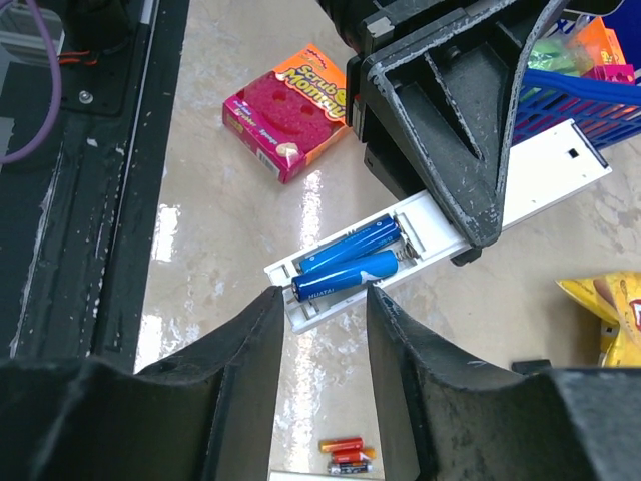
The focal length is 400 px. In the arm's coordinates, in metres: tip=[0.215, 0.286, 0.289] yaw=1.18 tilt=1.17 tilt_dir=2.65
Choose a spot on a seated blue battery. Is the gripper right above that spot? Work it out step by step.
Seated blue battery: pixel (366, 241)
Going straight down, the gripper lands at: (322, 295)
Offset right in the image ≈ 0.018 m
Offset up in the image ≈ 0.022 m
Image right, in the arm's axes = (cos(yaw), sin(yaw)) = (cos(1.18), sin(1.18)) = (0.381, 0.925)
Image up, in the arm's axes = (-sin(yaw), cos(yaw)) = (-0.925, 0.381)
Move = offset right × image right + offset up × image up = 0.018 × (0.381, 0.925) + 0.022 × (-0.925, 0.381) = (-0.013, 0.025) m
Goal = tip + move = (0.215, 0.286) + (-0.013, 0.025) = (0.202, 0.311) m
Length of the move = √((-0.013)² + 0.025²) = 0.028 m
Lined up (within 0.02 m)? 0.028 ≥ 0.02, so no
